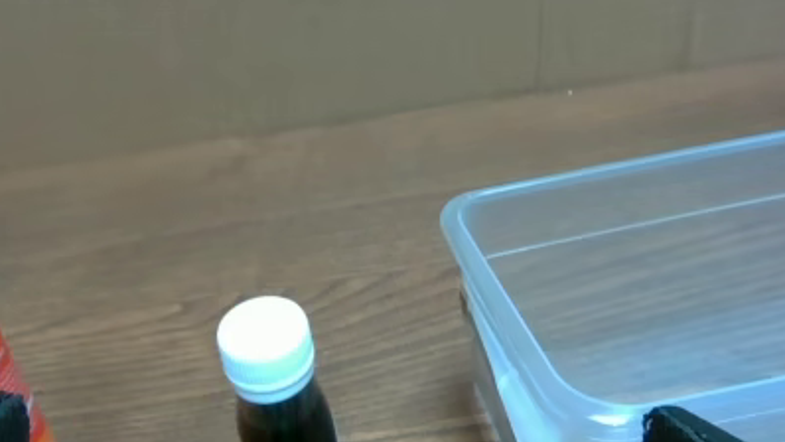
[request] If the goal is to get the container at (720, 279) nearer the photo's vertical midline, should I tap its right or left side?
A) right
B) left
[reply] A)
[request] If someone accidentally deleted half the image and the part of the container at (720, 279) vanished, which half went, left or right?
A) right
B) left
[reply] A)
